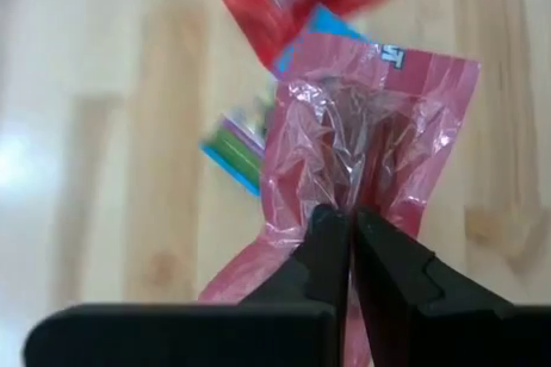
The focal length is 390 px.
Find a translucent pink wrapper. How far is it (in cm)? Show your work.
Position in the image: (372, 98)
Edge pixels: (266, 154), (422, 211)
Span in the image = √((422 - 266)² + (211 - 154)²) = 166 px
Actual span ≈ 5.0 cm
Depth = focal length × actual span / span in the image = 390 × 5.0 / 166 = 11.7 cm
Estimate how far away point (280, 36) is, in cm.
20.4
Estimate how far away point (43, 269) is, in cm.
21.4
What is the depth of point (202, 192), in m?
0.20
